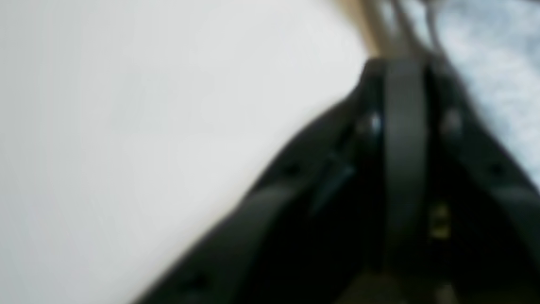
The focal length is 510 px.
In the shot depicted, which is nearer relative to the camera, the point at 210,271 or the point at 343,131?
the point at 210,271

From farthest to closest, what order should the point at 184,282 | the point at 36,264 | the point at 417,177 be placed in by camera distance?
the point at 36,264
the point at 417,177
the point at 184,282

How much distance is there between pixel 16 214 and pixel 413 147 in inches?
3.56

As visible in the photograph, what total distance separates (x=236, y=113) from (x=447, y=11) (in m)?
0.058

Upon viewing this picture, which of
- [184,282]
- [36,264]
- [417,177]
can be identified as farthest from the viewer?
[36,264]

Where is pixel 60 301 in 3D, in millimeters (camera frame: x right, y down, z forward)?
(-43, 32, 127)

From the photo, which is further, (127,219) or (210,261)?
(127,219)

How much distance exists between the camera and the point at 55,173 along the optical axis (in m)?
0.134

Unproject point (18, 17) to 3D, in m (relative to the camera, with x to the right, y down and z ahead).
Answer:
(-0.060, -0.034, 0.143)

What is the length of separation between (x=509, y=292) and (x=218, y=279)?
40mm

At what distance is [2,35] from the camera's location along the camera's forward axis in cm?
14.3

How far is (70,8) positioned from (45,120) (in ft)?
0.095

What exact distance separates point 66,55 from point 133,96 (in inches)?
0.77

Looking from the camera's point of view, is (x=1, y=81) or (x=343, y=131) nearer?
(x=343, y=131)

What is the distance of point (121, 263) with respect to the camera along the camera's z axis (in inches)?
5.03

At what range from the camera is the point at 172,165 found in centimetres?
13.2

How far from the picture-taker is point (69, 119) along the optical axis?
0.136 metres

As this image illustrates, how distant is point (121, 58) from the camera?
13.9 centimetres

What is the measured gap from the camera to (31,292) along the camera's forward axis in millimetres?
129

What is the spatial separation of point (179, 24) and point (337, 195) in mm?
74

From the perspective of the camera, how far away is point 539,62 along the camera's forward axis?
0.110 m

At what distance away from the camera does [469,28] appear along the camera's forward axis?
11.3 centimetres

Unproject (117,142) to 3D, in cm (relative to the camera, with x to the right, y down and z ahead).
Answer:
(-3.4, -0.3, 13.4)
